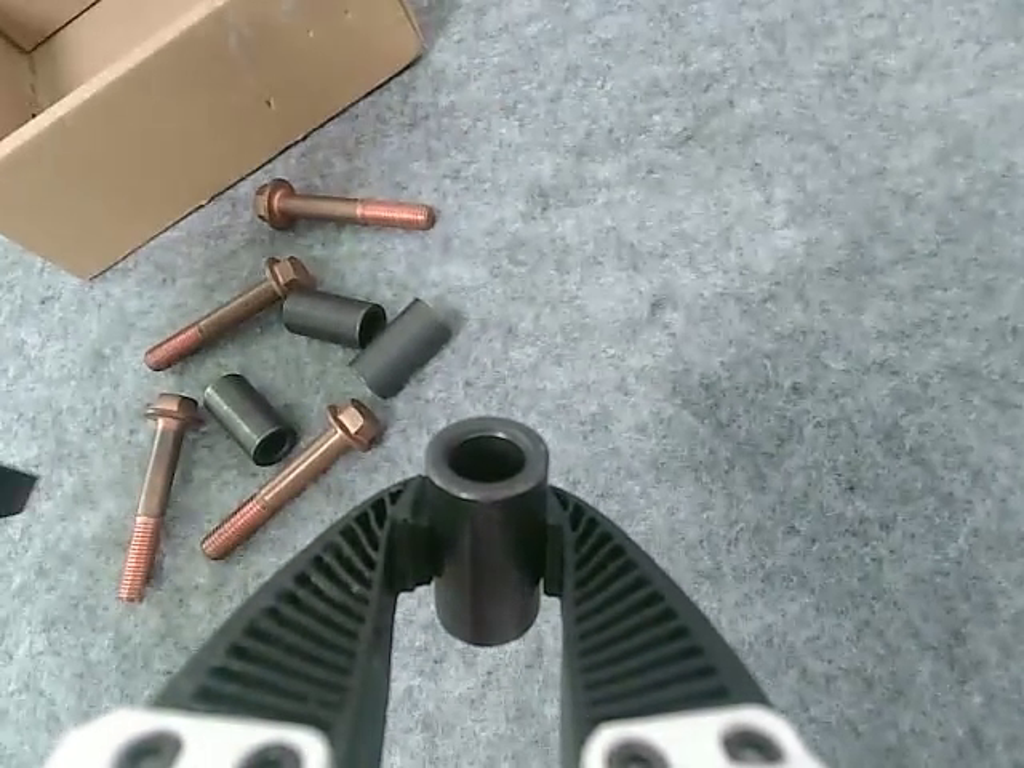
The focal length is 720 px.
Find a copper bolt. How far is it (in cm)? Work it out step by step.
Position in the image: (354, 428)
Edges: (217, 559), (367, 408)
Size in pixels = sqrt((367 - 217)**2 + (559 - 408)**2) = 213 px
Real size ~ 7.4 cm
Distance from the camera = focal length * real size / size in pixels = 720 * 7.4 / 213 = 25.0 cm
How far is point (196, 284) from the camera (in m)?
0.306
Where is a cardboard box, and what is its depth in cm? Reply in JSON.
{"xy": [151, 103], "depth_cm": 26.6}
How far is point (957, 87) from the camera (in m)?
0.242
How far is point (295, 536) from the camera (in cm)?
25.0
